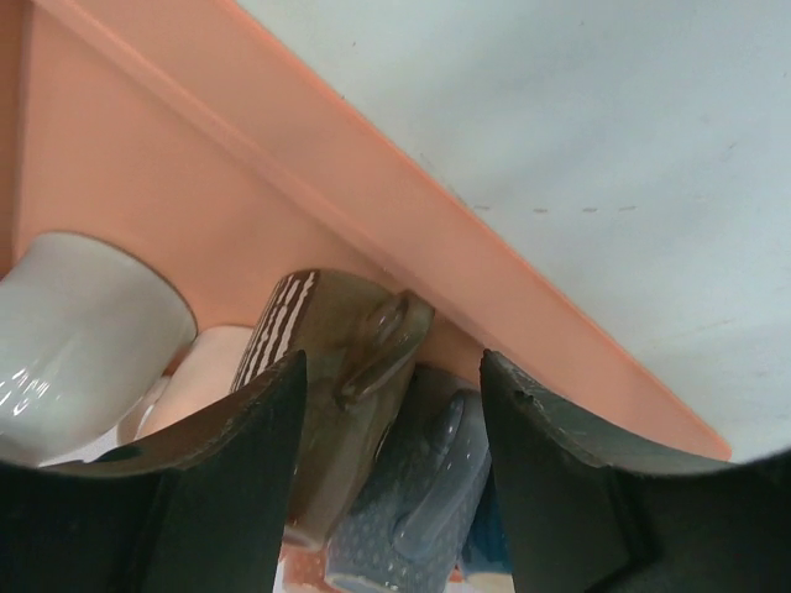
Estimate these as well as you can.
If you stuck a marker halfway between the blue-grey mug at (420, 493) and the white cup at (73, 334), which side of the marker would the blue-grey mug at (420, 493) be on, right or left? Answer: Right.
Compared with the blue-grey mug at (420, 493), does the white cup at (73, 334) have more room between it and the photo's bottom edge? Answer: Yes.
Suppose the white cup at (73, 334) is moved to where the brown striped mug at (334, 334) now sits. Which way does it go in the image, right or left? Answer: Right.
